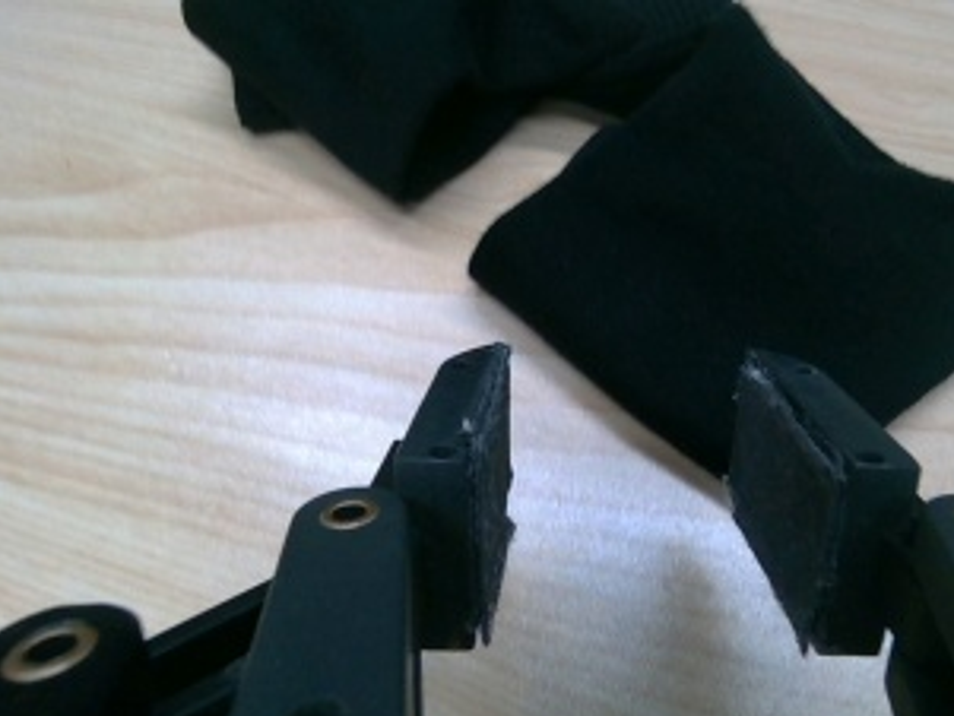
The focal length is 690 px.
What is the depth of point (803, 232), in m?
0.138
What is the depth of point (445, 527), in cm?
7.1
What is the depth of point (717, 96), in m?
0.138
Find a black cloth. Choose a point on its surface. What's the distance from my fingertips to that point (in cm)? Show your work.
Where the fingertips would meet: at (620, 420), depth ≈ 11.2 cm
Black cloth: at (727, 232), depth ≈ 13.8 cm
Forward = object depth - fingertip depth = 13.8 - 11.2 = 2.6 cm
Right of the fingertips ≈ 2.3 cm
Down from the fingertips ≈ -3.6 cm
Straight-line distance = √(forward² + right² + down²) = √(2.6² + 2.3² + (-3.6)²) = 5.0 cm
